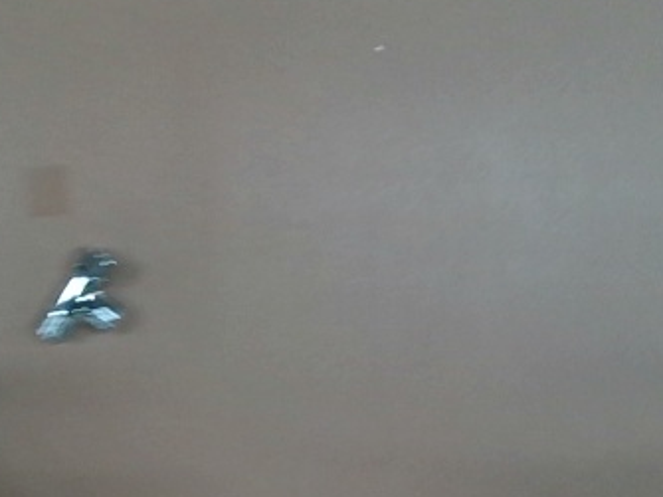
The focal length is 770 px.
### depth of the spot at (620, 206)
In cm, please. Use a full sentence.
The camera is separated from the spot at (620, 206) by 50.4 centimeters.

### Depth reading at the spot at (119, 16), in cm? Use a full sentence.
The distance from the camera to the spot at (119, 16) comes out to 45.1 centimeters.

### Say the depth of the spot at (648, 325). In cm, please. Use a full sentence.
Seen from the camera, the spot at (648, 325) lies at a depth of 50.5 centimeters.

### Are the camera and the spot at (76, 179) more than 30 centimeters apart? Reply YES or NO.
YES

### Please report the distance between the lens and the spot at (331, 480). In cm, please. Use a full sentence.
The camera is separated from the spot at (331, 480) by 46.6 centimeters.

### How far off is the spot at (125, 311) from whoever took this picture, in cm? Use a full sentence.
The distance from the camera to the spot at (125, 311) comes out to 44.6 centimeters.

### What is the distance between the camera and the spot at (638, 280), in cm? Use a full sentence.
Seen from the camera, the spot at (638, 280) lies at a depth of 50.5 centimeters.

